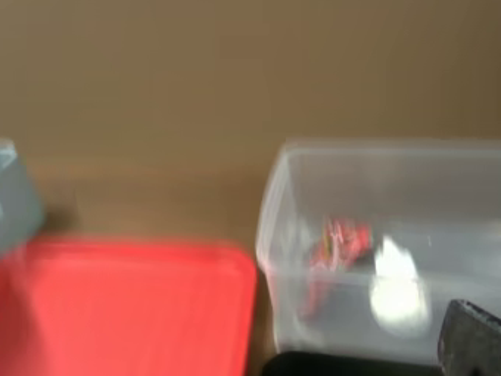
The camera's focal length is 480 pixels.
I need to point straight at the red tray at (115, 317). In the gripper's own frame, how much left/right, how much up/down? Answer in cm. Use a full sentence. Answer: To center the red tray at (115, 317) on the tool axis, the gripper moves 9.3 centimetres left and 27.0 centimetres down.
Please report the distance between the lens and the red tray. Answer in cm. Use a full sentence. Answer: In this image, the depth of the red tray is roughly 46.0 centimetres.
